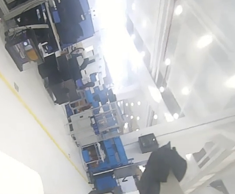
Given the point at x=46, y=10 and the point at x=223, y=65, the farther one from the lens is the point at x=223, y=65.
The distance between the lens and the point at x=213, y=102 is 9.03 m.
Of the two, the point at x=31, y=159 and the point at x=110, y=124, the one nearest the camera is the point at x=31, y=159.
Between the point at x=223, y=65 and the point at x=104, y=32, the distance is 4.45 m.
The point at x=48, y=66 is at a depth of 4.53 m.
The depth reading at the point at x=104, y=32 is 9.20 m.
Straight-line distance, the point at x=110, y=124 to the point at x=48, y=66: 3.21 m.
